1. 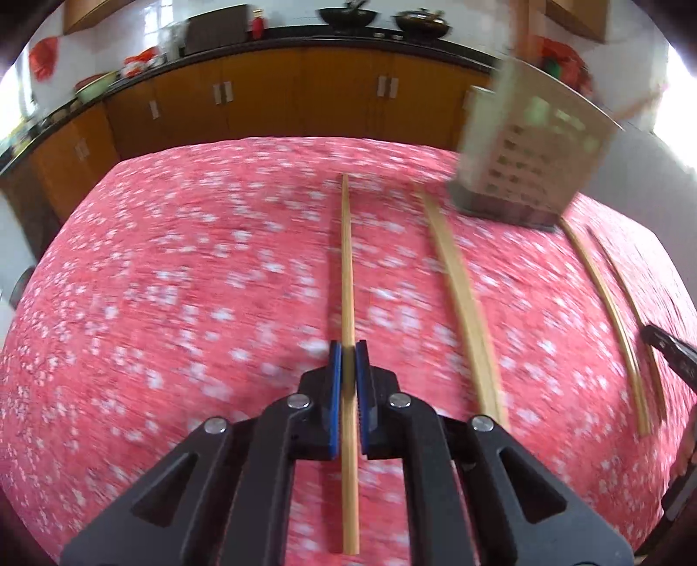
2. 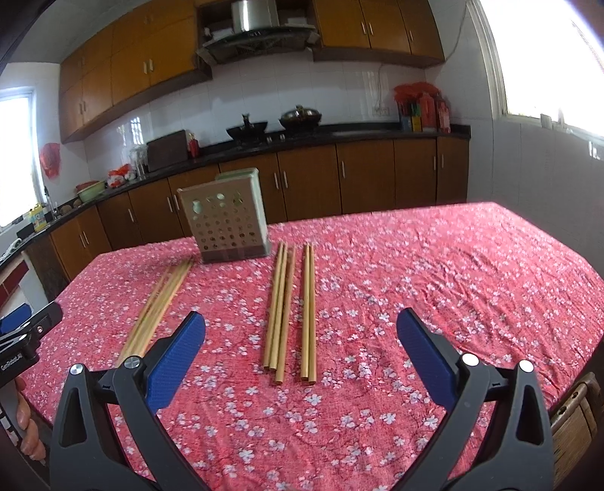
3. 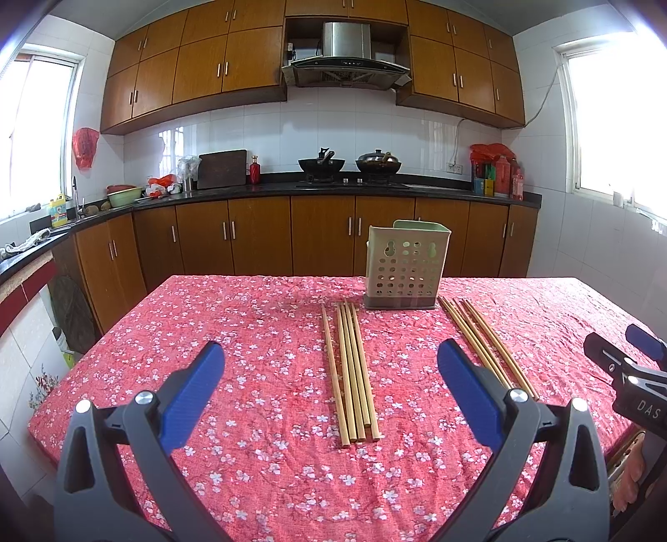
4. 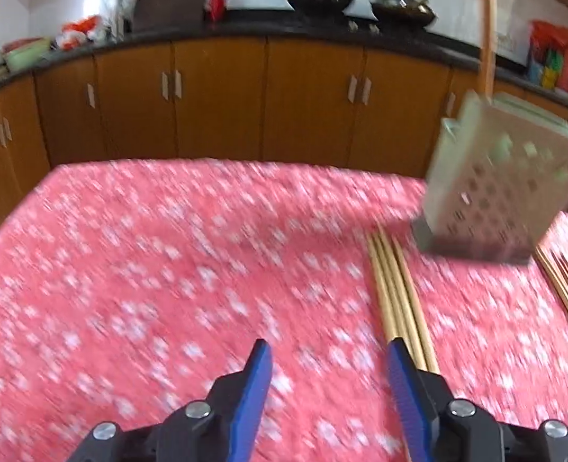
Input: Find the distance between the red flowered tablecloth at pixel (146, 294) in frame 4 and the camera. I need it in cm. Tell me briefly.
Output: Estimated at 21.3 cm.
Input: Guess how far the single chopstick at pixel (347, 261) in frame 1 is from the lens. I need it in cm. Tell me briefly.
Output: I'd say 16.1 cm.
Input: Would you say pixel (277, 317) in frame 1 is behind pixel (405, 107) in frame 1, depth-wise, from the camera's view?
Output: No.
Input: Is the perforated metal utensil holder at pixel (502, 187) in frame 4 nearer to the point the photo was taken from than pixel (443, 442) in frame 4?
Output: No.
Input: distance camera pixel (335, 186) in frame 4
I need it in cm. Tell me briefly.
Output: Looks like 33.9 cm.
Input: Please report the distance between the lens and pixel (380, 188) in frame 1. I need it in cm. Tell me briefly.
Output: 22.2 cm or so.
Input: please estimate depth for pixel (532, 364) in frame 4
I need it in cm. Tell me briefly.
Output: I'd say 16.7 cm.
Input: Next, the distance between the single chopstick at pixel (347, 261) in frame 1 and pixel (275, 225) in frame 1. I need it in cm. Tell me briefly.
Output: Just about 6.3 cm.
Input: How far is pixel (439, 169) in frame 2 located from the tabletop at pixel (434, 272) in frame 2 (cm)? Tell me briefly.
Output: Just about 159.1 cm.
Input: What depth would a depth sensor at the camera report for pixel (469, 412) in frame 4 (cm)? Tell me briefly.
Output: Its depth is about 6.1 cm.
